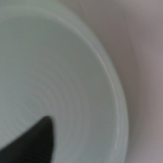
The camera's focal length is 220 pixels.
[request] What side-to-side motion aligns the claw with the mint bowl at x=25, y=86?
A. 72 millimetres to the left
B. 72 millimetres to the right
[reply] A
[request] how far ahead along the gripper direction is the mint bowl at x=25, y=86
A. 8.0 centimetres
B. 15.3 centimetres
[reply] A
